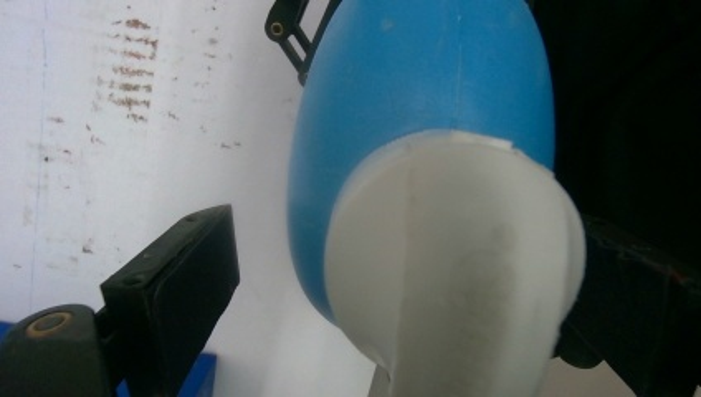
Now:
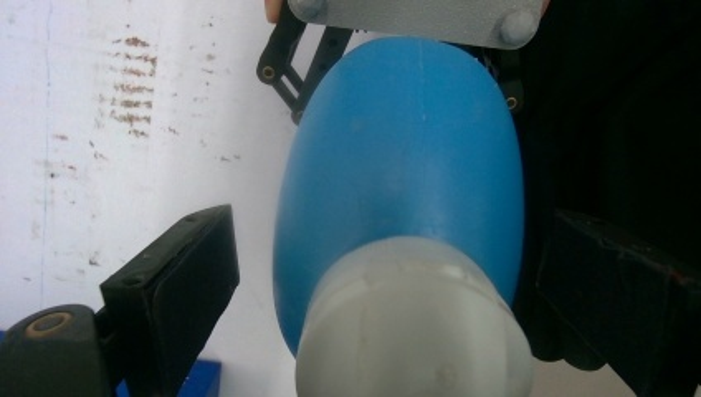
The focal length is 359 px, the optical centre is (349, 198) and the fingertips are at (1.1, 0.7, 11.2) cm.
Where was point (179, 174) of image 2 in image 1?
[178, 160]
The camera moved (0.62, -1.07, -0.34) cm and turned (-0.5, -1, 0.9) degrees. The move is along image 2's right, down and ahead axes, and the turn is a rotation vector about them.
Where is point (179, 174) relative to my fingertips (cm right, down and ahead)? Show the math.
Match in image 1: (178, 160)
Lens distortion: small
Without the rotation = (178, 160) rotated by (0.5, 1, -0.9) degrees = (185, 160)
Shift in y = 160 - 174 = -14 px
Pixels from centre = 160 - 198 = -38 px
Depth = (focal length * move down - pixels from centre * move ahead) / shift = (359 * (-1.07) - (-38) * (-0.34)) / (-14) = (-384.13 - 12.92) / (-14) = -397.05 / (-14) = 28.4 cm
Right of the camera = (x - centre x) * depth / focal length = (179 - 349) * 28.4 / 359 = -13.4 cm
Down from the camera = (y - centre y) * depth / focal length = (174 - 198) * 28.4 / 359 = -1.9 cm
From the fingertips = (right, down, depth) - fingertips = (-13.4, -1.9, 28.4) - (1.1, 0.7, 11.2) = (-14.5, -2.6, 17.2) cm
Is that point where the fingertips would close? no
